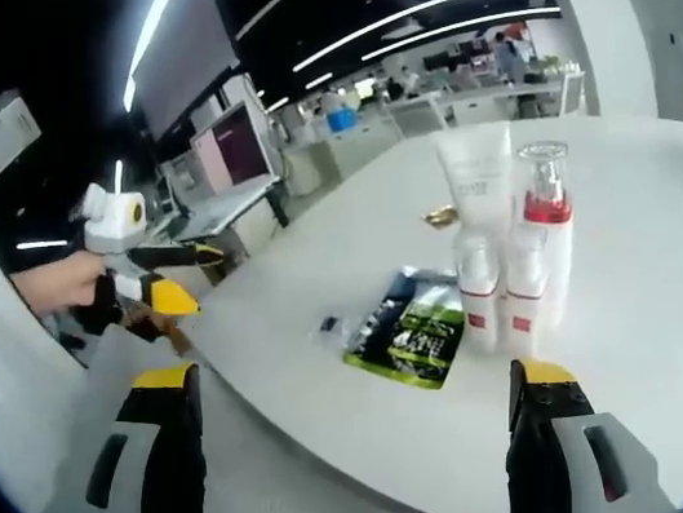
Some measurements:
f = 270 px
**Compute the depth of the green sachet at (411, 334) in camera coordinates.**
It's about 0.27 meters away.

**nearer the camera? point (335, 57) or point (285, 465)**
Point (285, 465), I think.

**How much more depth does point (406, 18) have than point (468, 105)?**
Approximately 1.23 meters.

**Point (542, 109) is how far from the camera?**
Point (542, 109) sits about 2.24 meters away.

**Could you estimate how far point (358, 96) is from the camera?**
It's about 4.17 meters away.

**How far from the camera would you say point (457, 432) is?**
I'd say 0.17 meters.

